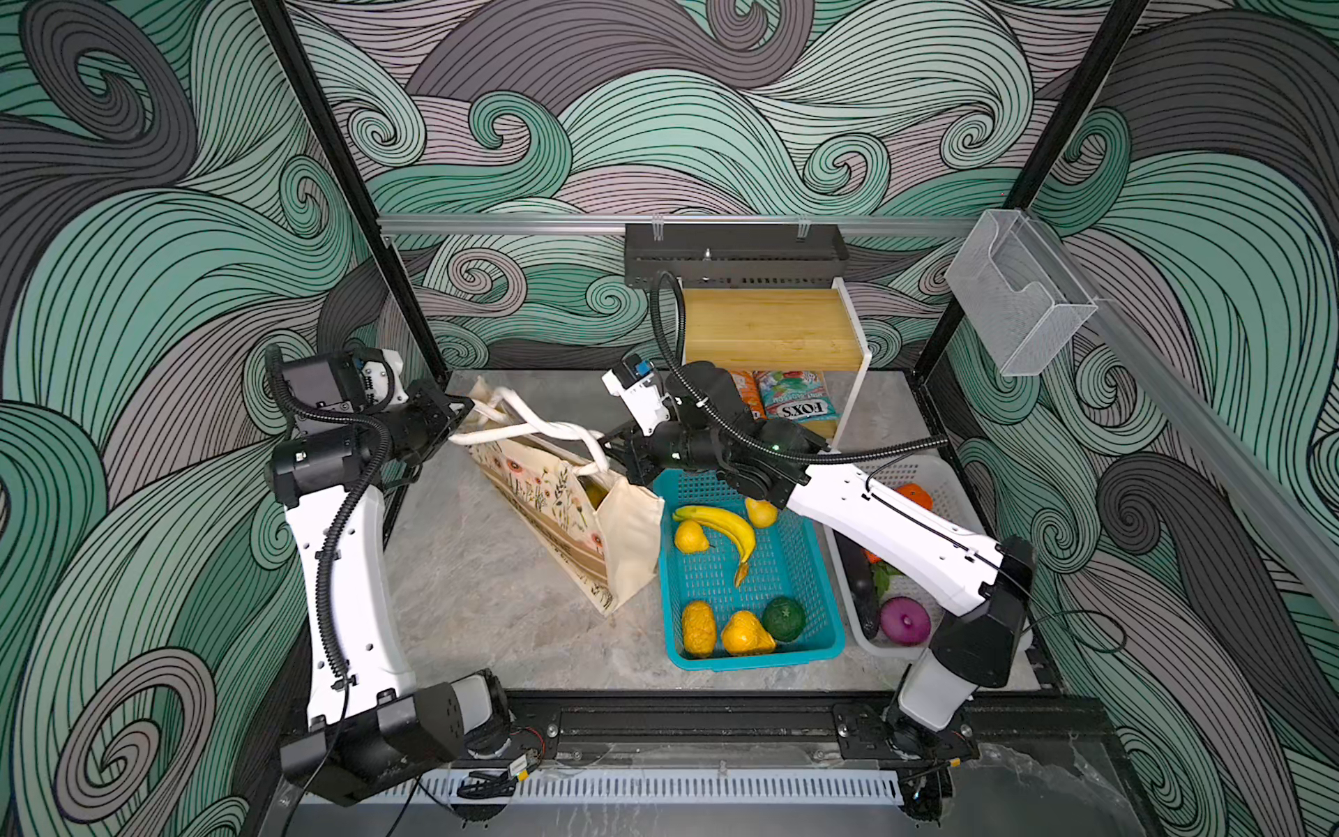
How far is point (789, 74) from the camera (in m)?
0.796
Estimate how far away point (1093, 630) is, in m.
0.796
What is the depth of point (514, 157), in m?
0.896
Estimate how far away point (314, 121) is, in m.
0.814
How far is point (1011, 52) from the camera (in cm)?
76.8
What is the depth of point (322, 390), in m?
0.483
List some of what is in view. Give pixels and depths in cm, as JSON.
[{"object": "white slotted cable duct", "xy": [510, 786], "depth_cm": 72.7}, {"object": "yellow corn cob", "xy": [699, 629], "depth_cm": 79.9}, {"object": "black base rail", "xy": [539, 728], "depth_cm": 74.4}, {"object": "small yellow pear", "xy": [690, 536], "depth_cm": 90.9}, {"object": "green avocado", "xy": [783, 619], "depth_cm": 80.7}, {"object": "single yellow banana", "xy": [727, 523], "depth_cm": 91.3}]
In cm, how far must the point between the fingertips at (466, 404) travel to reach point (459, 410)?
3.6
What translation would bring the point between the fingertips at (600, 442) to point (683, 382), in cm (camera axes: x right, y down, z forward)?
10.3, -7.0, -19.0
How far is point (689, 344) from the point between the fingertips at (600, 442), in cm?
23.6
